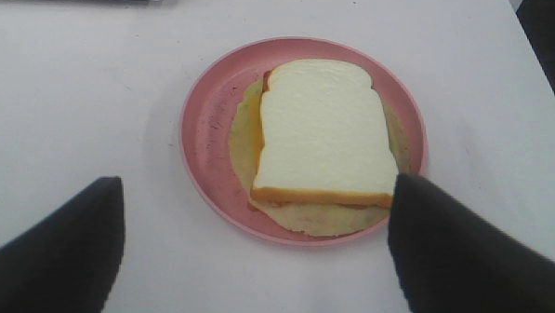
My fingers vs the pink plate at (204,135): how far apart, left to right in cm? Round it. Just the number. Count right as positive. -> -4
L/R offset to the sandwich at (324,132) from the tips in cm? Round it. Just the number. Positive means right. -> 6
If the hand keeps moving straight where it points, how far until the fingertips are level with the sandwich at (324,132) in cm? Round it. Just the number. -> 22
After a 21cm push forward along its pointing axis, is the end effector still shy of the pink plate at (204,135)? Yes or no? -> yes
